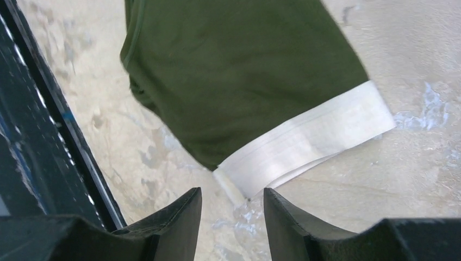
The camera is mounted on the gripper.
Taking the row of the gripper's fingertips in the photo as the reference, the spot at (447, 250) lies below it.
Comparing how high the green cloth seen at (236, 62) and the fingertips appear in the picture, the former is higher.
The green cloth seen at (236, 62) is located 9.6 centimeters from the end effector's fingertips.
